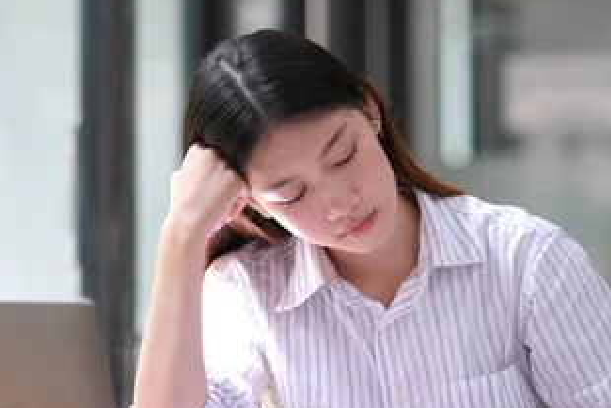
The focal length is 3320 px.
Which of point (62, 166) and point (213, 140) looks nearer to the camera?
point (213, 140)

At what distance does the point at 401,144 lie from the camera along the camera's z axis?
424 cm

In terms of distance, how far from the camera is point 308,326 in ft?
13.6

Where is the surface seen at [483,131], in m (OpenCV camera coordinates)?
(0.58, -0.24, 10.73)

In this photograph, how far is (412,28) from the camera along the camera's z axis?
426 inches

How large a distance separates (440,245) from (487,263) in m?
0.06

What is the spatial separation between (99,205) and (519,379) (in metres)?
2.23

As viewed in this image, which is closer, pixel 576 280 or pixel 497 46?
pixel 576 280

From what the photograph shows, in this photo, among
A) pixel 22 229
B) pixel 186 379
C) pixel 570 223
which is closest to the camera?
pixel 186 379

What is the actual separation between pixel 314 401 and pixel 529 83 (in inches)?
264

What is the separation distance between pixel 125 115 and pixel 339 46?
3.57 metres

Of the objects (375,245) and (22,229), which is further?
(22,229)

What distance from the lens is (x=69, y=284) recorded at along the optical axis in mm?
6051

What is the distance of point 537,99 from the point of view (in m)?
10.7

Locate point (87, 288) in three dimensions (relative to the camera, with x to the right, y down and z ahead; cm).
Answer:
(-40, 16, 614)

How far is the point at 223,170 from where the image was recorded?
393 centimetres

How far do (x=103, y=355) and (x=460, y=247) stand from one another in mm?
1122

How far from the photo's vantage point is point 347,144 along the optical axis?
387 centimetres

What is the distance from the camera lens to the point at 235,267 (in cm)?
425

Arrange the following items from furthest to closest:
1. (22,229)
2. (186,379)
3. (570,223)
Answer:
(570,223) → (22,229) → (186,379)

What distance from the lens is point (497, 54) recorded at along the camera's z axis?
10.7 metres

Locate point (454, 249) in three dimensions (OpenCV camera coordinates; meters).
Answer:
(0.18, 0.06, 4.12)

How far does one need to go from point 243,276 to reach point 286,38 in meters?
0.39
